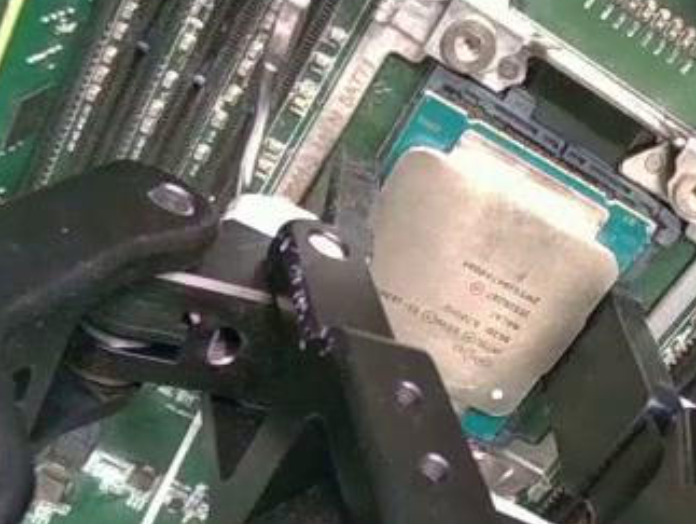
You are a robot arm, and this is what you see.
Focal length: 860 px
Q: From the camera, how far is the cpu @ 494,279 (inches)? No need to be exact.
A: Depth: 6 inches.
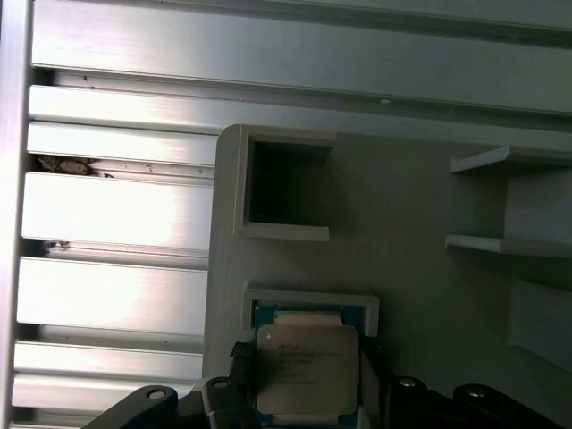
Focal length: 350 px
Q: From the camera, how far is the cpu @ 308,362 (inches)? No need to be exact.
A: Depth: 6 inches.
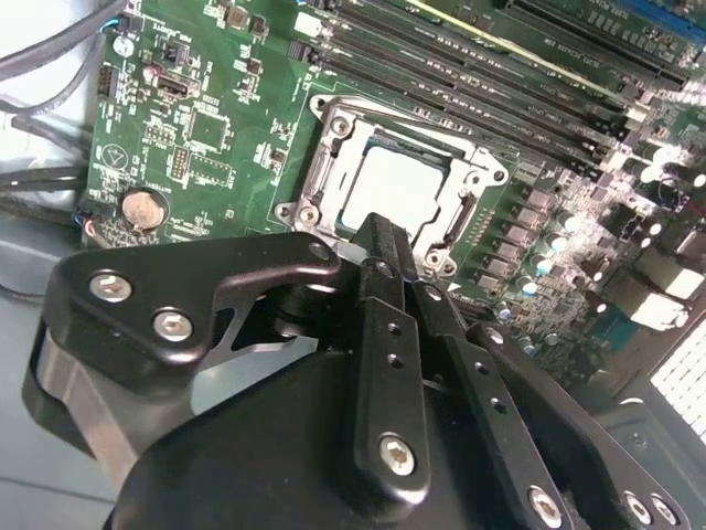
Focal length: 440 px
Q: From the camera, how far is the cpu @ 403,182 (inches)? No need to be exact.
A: Depth: 8 inches.
